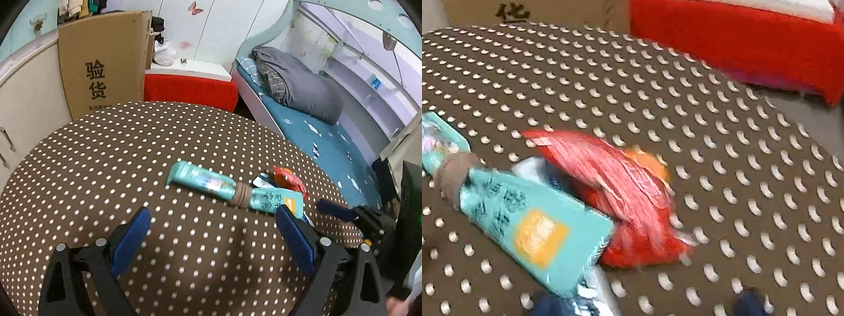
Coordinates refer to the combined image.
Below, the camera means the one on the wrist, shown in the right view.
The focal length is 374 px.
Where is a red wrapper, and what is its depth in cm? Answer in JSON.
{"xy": [621, 192], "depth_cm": 13.0}
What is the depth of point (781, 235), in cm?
14.1
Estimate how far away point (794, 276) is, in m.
0.131
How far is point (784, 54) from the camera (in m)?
1.126
